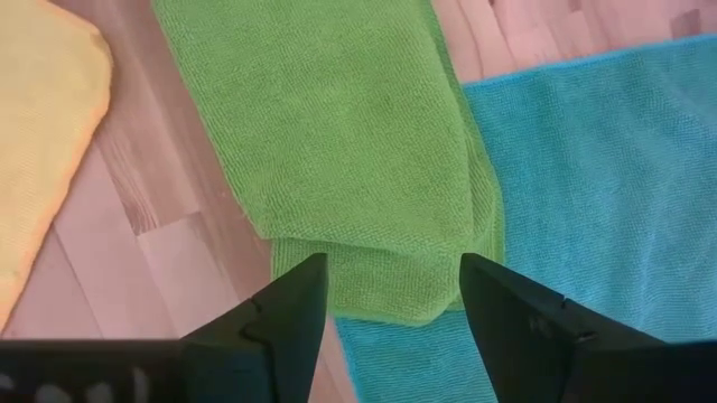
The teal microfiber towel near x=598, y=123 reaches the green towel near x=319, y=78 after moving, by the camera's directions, 17 centimeters left, 2 centimeters up and 3 centimeters back.
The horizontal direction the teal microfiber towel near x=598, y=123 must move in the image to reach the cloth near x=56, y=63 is left.
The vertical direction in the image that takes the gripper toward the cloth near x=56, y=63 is up.
